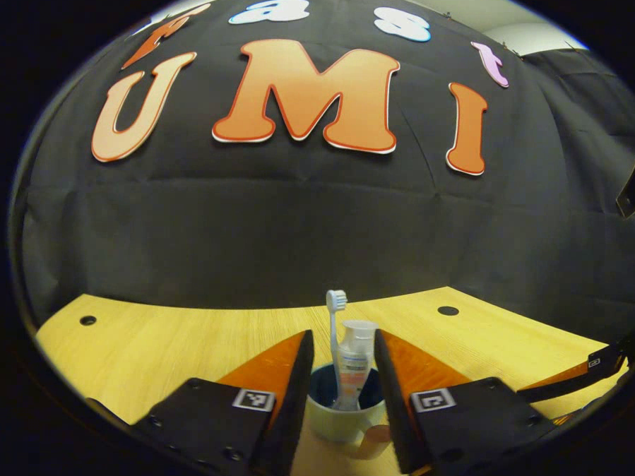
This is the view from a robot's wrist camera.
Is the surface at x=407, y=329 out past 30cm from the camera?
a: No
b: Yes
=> b: Yes
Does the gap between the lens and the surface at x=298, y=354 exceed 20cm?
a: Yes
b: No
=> b: No
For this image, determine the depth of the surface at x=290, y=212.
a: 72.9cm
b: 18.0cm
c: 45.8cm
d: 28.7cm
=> c: 45.8cm
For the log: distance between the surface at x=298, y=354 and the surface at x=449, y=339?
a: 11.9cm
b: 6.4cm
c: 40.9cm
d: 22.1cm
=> c: 40.9cm
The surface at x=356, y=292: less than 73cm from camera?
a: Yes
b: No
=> a: Yes
